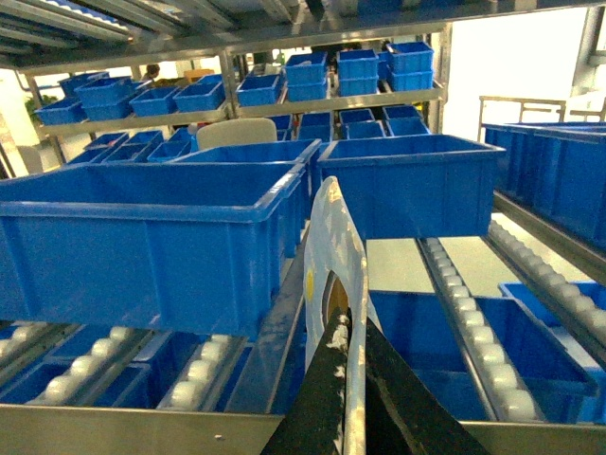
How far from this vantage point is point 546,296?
1.893 feet

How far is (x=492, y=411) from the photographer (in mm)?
350

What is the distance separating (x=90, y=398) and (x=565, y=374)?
0.957 meters

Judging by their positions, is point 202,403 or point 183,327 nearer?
point 202,403

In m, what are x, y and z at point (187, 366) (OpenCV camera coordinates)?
(-0.146, 0.153, 0.440)

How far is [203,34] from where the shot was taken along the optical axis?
998mm

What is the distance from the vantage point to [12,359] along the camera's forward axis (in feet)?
1.625

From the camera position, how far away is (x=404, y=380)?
0.232 ft

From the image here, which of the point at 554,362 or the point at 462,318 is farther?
the point at 554,362

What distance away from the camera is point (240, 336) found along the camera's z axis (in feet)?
1.543

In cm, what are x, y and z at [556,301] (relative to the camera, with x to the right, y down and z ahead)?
(34.9, 9.7, 54.8)

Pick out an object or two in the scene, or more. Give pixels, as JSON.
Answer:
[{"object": "flower gift bag", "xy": [326, 237]}]

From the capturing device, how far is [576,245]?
64.2cm

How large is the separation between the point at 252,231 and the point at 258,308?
0.328 ft

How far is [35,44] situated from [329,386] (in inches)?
51.27

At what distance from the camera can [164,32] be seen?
995 millimetres

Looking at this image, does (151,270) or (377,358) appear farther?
(151,270)

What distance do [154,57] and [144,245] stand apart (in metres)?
0.893
